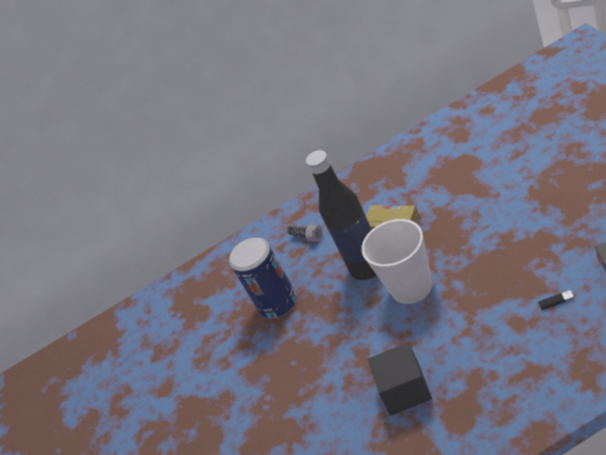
**Question:** The box at (399,378) is how far from the camera? Measure in m. Just the number.
**Answer:** 1.25

**Question:** how far apart the cup at (393,248) and point (322,153)
Measure in m. Just the number.
**Answer:** 0.19

**Question:** What's the distance to point (377,306) from the camera position? Measure in m. Just the number.
**Answer:** 1.42

**Question:** What's the straight distance from the bolt at (306,231) over to the box at (399,378)? Measure in m. Just the number.
**Answer:** 0.38

